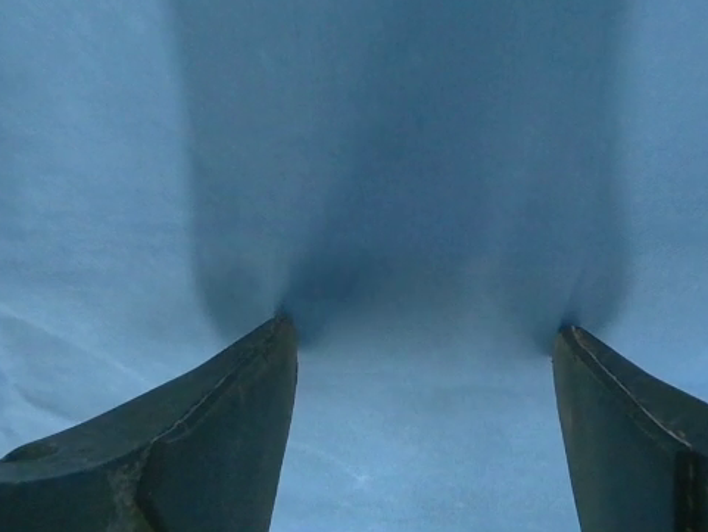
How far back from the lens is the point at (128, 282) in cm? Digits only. 14.3
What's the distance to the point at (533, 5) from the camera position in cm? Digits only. 10.6
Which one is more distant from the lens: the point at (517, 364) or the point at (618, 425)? point at (517, 364)
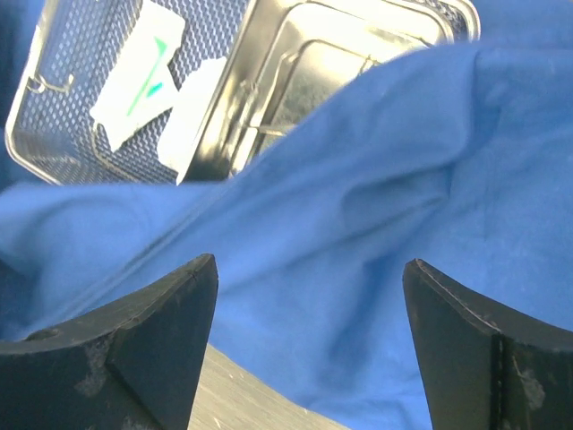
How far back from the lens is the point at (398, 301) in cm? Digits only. 31.0
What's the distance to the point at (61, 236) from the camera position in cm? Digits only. 34.1
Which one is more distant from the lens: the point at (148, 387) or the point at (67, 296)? point at (67, 296)
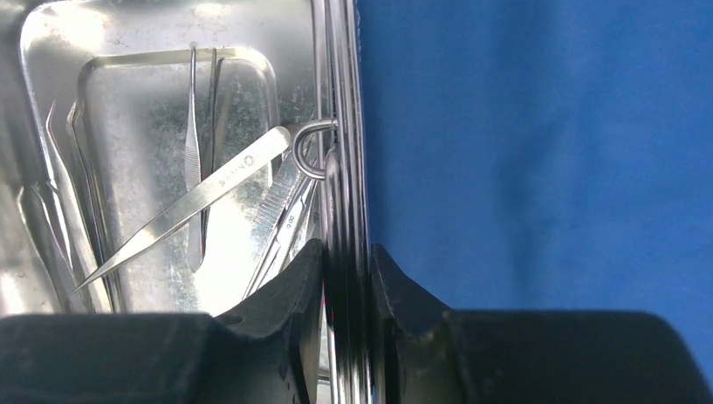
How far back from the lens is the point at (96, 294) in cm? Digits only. 15.7
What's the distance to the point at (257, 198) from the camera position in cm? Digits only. 14.9
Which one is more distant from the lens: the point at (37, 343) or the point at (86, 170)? point at (86, 170)
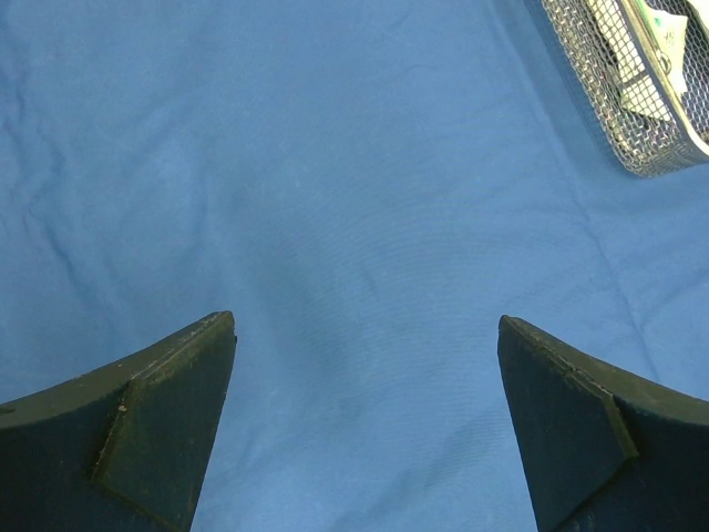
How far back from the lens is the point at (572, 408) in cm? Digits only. 9.4
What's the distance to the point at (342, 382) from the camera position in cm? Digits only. 28.1
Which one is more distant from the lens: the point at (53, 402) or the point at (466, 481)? point at (466, 481)
